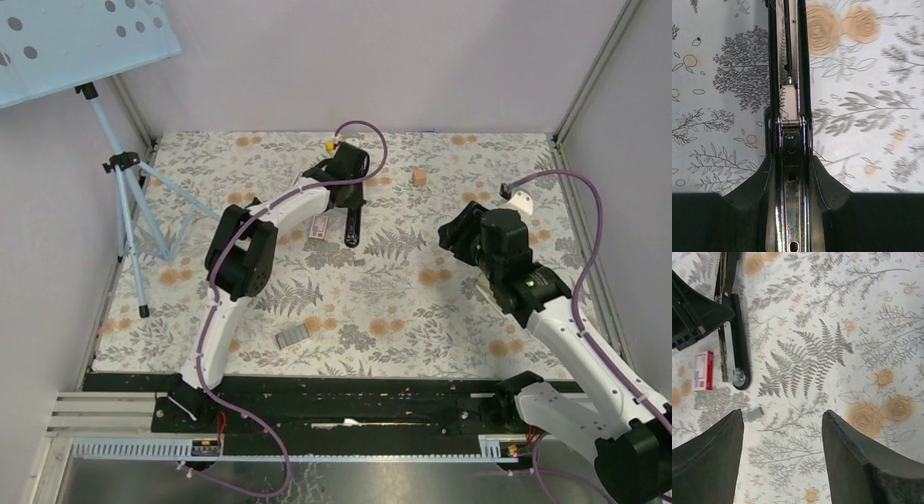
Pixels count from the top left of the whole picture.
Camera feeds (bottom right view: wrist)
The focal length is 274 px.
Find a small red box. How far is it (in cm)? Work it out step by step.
Position in the image: (704, 370)
Edges: (703, 352), (703, 390)
Span in pixels = 390 - 352 = 38 px
Actual span ~ 6.6 cm
Depth = focal length * actual span / span in pixels = 274 * 6.6 / 38 = 47.6 cm
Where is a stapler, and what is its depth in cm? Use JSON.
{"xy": [735, 348], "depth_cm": 42.1}
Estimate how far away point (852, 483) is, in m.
0.083
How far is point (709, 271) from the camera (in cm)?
51.9
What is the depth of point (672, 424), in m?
0.519
